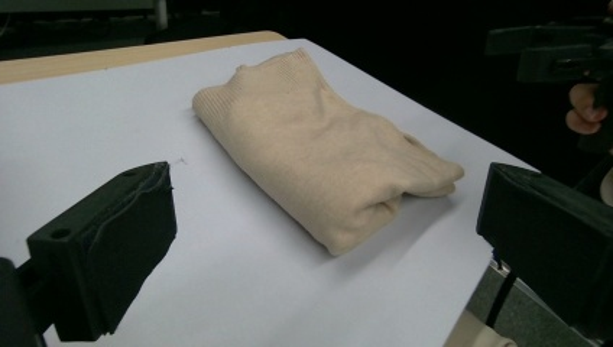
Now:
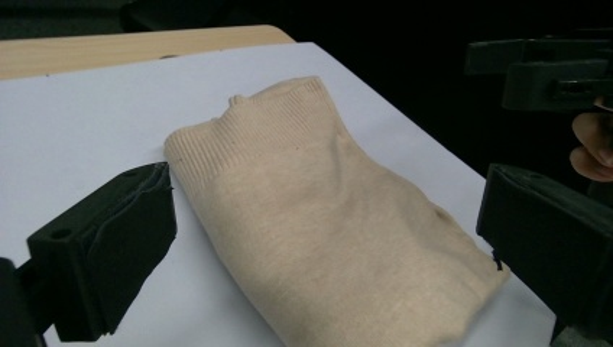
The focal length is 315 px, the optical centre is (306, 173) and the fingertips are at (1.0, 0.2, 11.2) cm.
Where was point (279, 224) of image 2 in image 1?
[276, 133]
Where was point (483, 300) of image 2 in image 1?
[435, 183]
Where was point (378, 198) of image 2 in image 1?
[352, 124]
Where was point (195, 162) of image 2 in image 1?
[214, 104]
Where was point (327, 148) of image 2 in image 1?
[311, 93]
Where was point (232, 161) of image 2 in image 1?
[240, 98]
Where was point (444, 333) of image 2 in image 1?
[393, 183]
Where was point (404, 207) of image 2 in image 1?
[374, 130]
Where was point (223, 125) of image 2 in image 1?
[233, 81]
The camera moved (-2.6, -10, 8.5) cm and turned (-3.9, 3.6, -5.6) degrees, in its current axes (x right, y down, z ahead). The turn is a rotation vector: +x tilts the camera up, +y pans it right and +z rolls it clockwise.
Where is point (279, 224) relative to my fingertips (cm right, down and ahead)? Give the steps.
Match in image 1: (276, 133)
Lens distortion: small
With the camera's turn undone = (276, 133) rotated by (3.9, -3.6, 5.6) degrees = (261, 107)
Disparity in y = 107 - 224 = -117 px
Pixels from centre = 107 - 173 = -66 px
Depth = (focal length * move down - pixels from centre * move ahead) / disparity = (315 * (-10) - (-66) * 8.5) / (-117) = (-3150 - (-561)) / (-117) = -2589 / (-117) = 22.1 cm
Right of the camera = (x - centre x) * depth / focal length = (279 - 306) * 22.1 / 315 = -1.9 cm
Down from the camera = (y - centre y) * depth / focal length = (224 - 173) * 22.1 / 315 = 3.6 cm
From the fingertips = (right, down, depth) - fingertips = (-1.9, 3.6, 22.1) - (1.0, 0.2, 11.2) = (-2.9, 3.4, 10.9) cm
Between the fingers? no
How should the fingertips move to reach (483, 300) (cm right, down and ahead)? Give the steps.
Match in image 1: (435, 183)
Lens distortion: small
With the camera's turn undone = (435, 183) rotated by (3.9, -3.6, 5.6) degrees = (412, 173)
Disparity in y = 173 - 300 = -127 px
Pixels from centre = 173 - 173 = 0 px
Depth = (focal length * move down - pixels from centre * move ahead) / disparity = (315 * (-10) - 0 * 8.5) / (-127) = (-3150 - 0) / (-127) = -3150 / (-127) = 24.8 cm
Right of the camera: about 14.1 cm
Down from the camera: about 10.1 cm
From the fingertips = (right, down, depth) - fingertips = (14.1, 10.1, 24.8) - (1.0, 0.2, 11.2) = (13.1, 9.9, 13.6) cm
Between the fingers? no
